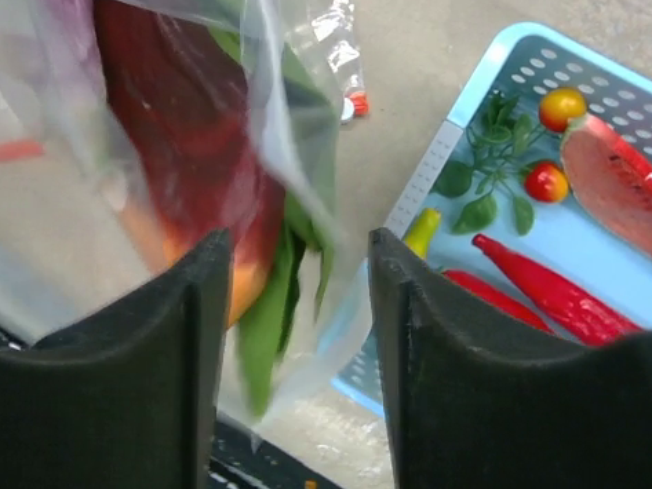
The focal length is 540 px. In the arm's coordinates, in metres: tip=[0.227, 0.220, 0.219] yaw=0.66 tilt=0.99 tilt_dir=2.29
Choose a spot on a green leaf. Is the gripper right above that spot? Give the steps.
Green leaf: at (480, 212)
Where the gripper would land: (332, 234)
Offset right in the picture ~ 0.092 m
Offset up in the picture ~ 0.013 m
Picture right, in the arm's axes = (cos(yaw), sin(yaw)) = (cos(0.66), sin(0.66)) = (0.790, 0.613)
Picture up, in the arm's axes = (-sin(yaw), cos(yaw)) = (-0.613, 0.790)
Move = offset right * picture right + offset up * picture up = 0.092 * (0.790, 0.613) + 0.013 * (-0.613, 0.790) = (0.065, 0.067) m
New position = tip + move = (0.227, 0.220) + (0.065, 0.067) = (0.292, 0.287) m
Distance to move = sqrt(0.065**2 + 0.067**2) = 0.093 m
Lined up (within 0.02 m)? 0.093 >= 0.02, so no
